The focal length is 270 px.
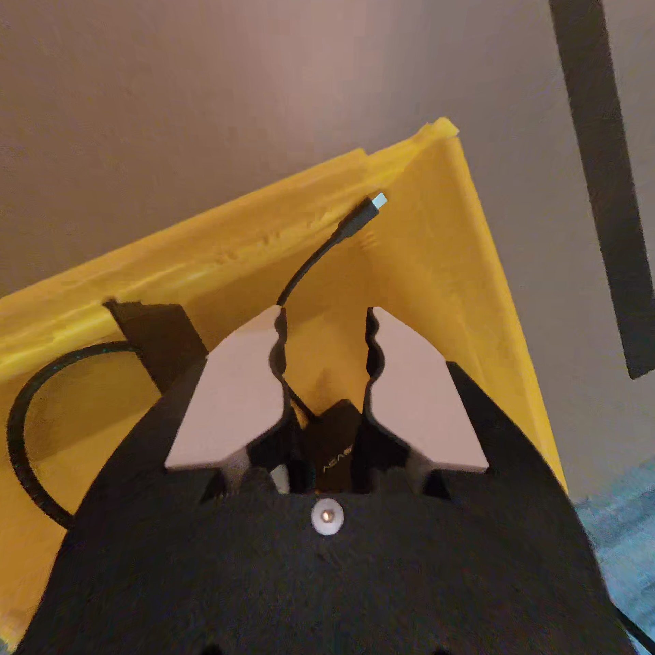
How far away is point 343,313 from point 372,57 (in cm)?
17.7

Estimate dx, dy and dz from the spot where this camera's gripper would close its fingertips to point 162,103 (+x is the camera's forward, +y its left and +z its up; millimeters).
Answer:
(25, 102, 130)

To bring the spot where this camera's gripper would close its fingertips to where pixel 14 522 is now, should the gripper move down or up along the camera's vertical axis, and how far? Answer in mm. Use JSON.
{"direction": "down", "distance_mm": 121}

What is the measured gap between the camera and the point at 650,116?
23.6cm

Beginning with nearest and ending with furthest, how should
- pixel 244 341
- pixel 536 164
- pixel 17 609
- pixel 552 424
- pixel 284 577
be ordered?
pixel 284 577, pixel 244 341, pixel 17 609, pixel 536 164, pixel 552 424

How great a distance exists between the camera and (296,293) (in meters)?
0.198

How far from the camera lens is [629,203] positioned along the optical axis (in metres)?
0.245

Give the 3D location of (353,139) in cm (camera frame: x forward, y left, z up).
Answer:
(19.4, -1.8, 13.3)

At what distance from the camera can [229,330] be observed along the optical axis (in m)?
0.193

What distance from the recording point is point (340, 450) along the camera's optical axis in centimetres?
18.2

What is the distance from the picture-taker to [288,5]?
0.574 ft

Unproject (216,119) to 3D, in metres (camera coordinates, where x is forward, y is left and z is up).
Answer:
(0.176, 0.071, 0.133)

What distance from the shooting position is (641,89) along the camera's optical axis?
0.758 feet

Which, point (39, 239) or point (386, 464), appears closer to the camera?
point (386, 464)

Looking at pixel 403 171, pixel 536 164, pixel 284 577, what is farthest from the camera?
pixel 536 164

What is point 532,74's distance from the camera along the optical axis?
21.2 centimetres

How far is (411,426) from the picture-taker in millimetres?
71

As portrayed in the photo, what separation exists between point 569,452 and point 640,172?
0.264 metres

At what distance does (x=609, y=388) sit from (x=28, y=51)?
1.661 feet

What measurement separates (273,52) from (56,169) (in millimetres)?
152

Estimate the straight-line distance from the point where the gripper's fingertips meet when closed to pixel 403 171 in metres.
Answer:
0.074

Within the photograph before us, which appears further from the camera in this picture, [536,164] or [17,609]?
[536,164]

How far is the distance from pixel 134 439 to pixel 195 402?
0.016 metres

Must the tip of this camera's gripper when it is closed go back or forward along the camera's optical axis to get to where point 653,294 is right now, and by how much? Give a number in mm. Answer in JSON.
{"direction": "forward", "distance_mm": 119}

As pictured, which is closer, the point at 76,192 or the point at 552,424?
the point at 76,192

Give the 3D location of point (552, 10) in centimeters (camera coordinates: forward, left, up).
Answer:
(20.8, -17.0, 23.9)

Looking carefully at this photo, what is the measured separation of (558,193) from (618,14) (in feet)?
0.465
